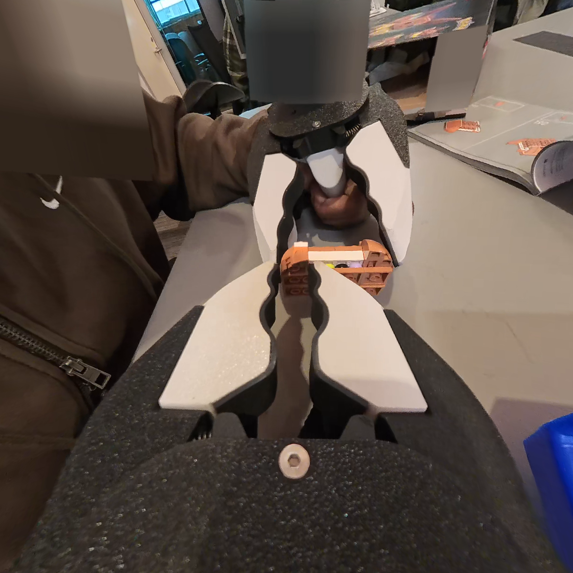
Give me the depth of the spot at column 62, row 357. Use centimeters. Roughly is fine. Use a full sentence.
The spot at column 62, row 357 has a depth from the camera of 19 centimeters.
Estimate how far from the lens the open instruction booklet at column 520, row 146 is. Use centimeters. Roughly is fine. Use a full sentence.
In camera coordinates, the open instruction booklet at column 520, row 146 has a depth of 25 centimeters.
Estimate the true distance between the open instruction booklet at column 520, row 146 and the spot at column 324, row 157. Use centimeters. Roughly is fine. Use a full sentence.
The actual distance between the open instruction booklet at column 520, row 146 and the spot at column 324, row 157 is close to 23 centimeters.
